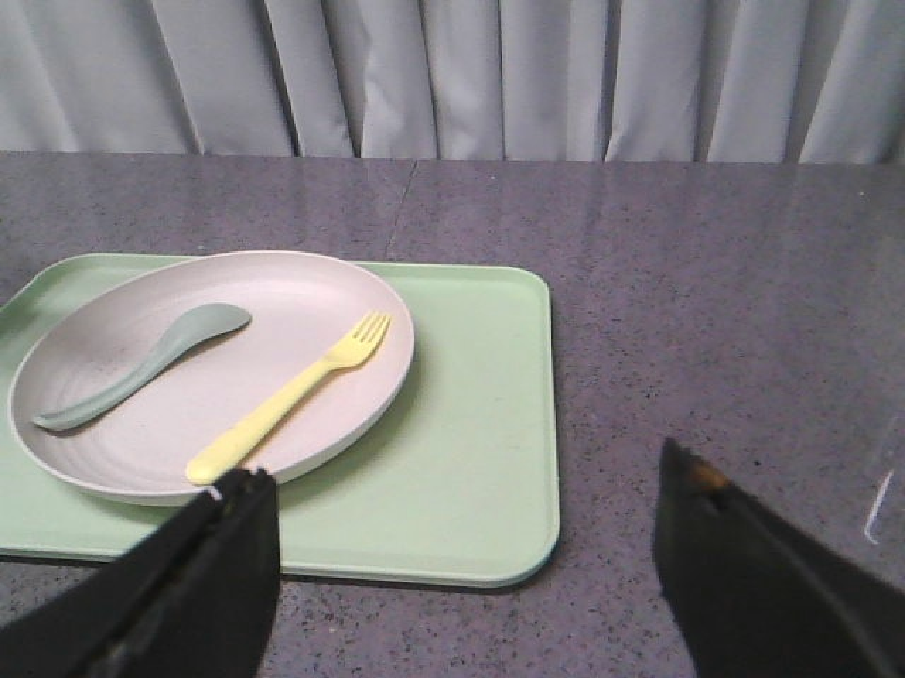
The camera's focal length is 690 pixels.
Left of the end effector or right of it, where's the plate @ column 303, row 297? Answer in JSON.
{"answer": "left"}
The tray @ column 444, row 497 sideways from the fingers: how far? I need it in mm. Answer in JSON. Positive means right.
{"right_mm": -6}
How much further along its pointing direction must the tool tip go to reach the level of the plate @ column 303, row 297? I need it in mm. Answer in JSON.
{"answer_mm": 370}
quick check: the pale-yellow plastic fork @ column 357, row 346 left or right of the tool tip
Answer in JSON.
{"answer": "left"}
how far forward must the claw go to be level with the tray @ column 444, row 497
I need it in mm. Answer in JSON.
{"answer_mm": 202}
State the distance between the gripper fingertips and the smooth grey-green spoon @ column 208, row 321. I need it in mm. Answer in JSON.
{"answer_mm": 377}
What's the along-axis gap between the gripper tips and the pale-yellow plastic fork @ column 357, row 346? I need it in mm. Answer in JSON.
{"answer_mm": 312}
